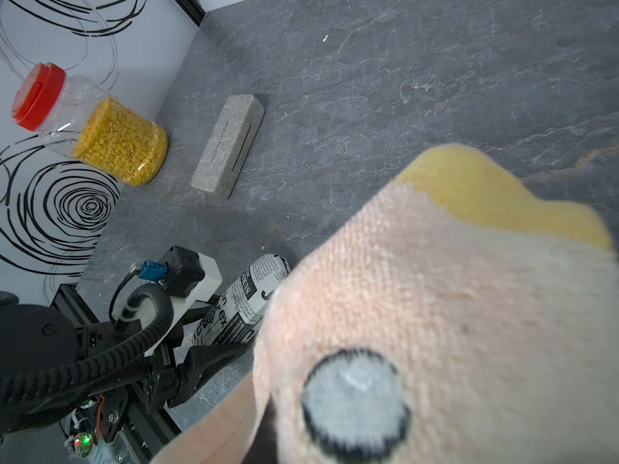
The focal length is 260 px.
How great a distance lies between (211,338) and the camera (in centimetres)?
29.8

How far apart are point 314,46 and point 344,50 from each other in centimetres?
6.2

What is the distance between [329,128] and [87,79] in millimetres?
441

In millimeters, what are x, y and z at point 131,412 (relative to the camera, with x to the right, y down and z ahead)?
(-264, 250, 389)

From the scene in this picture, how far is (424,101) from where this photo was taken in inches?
11.76

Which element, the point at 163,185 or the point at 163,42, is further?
the point at 163,42

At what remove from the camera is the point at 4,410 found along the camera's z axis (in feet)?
0.48

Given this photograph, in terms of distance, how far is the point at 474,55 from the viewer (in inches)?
11.19

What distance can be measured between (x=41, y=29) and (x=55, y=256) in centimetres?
43.5

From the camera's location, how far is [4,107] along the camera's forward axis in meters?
0.49

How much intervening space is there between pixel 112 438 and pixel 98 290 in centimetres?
27.2

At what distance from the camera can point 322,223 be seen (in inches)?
12.54

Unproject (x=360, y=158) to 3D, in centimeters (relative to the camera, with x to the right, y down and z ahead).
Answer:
(6.3, -8.4, 31.9)

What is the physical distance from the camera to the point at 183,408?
34.7cm

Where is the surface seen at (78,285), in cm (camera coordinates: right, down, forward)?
(-51.9, 11.3, 59.0)

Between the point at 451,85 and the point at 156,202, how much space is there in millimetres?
534

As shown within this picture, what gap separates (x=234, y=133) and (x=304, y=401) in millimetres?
403

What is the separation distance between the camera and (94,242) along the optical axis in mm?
655

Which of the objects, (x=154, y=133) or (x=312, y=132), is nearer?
(x=312, y=132)

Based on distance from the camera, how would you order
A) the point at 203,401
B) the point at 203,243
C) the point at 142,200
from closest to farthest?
the point at 203,401, the point at 203,243, the point at 142,200

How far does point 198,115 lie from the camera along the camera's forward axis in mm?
539

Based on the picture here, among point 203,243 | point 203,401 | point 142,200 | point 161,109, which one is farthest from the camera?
point 161,109

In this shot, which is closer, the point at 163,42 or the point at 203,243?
the point at 203,243
